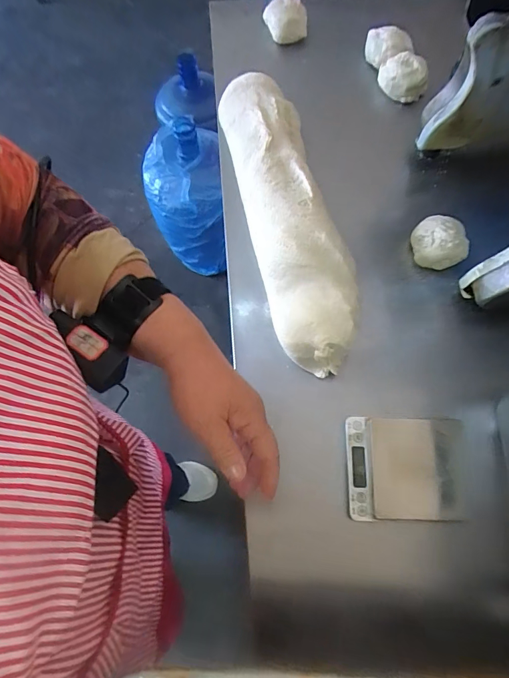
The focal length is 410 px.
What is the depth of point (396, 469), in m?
0.415
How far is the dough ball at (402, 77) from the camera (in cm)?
62.6
